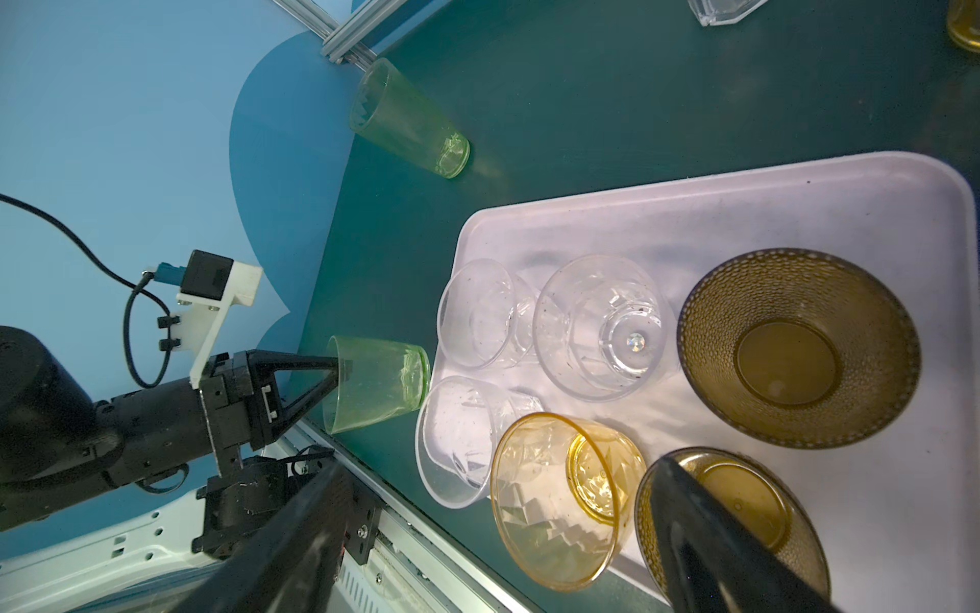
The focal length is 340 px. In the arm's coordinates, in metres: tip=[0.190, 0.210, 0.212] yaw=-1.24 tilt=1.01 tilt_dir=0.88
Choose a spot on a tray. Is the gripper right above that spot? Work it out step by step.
Tray: at (883, 209)
Going straight down, the gripper lands at: (675, 451)
Gap right in the picture ≈ 0.133 m
Gap up in the picture ≈ 0.129 m
Picture right, in the arm's axes = (cos(yaw), sin(yaw)) = (cos(-1.24), sin(-1.24)) = (0.325, -0.946)
Picture up, in the arm's axes = (-sin(yaw), cos(yaw)) = (0.946, 0.325)
Move = gap right × picture right + gap up × picture up = 0.133 × (0.325, -0.946) + 0.129 × (0.946, 0.325) = (0.165, -0.084) m
Target = tip + move = (0.190, 0.210) + (0.165, -0.084) = (0.355, 0.126) m
Length of the move = √(0.165² + (-0.084)²) = 0.185 m
Lined up (within 0.02 m)? 0.185 ≥ 0.02, so no
